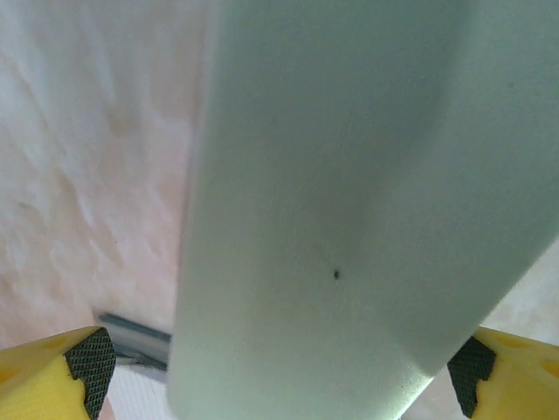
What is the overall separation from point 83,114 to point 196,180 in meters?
0.056

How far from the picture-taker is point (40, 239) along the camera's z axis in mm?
186

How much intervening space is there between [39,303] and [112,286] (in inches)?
3.05

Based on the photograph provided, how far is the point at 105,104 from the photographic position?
0.130 m

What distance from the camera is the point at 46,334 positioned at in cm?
23.8

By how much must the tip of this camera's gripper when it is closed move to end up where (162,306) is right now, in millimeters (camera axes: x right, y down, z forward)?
(-61, 12, 82)

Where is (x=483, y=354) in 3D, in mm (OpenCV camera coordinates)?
(47, 32, 78)

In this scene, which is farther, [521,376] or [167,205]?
[167,205]

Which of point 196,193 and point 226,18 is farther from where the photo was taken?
point 196,193

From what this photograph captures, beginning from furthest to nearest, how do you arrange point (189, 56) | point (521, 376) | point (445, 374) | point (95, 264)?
point (95, 264), point (445, 374), point (189, 56), point (521, 376)

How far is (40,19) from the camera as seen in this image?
0.401 ft

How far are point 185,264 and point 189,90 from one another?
0.069 metres

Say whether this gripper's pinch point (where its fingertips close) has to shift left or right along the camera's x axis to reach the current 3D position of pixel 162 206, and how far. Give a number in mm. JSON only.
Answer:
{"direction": "left", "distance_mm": 50}

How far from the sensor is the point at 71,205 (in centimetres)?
16.4

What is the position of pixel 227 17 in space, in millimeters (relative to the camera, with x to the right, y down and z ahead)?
(-15, -57, 99)

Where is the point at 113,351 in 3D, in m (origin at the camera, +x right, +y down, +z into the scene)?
(-0.047, 0.039, 0.096)

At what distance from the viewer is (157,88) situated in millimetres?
119

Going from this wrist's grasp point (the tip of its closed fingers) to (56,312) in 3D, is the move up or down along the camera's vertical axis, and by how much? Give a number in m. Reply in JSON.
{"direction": "down", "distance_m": 0.028}

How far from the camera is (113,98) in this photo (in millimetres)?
127

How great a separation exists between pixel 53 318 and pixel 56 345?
17.7 cm

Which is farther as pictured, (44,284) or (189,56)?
(44,284)

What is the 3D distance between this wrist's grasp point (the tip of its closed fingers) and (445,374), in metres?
0.085

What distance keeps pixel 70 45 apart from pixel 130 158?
44 mm

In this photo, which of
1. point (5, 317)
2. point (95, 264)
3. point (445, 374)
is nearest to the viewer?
point (445, 374)

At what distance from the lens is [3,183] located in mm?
174

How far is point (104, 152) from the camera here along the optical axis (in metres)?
0.141

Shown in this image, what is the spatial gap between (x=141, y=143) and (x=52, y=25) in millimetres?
50
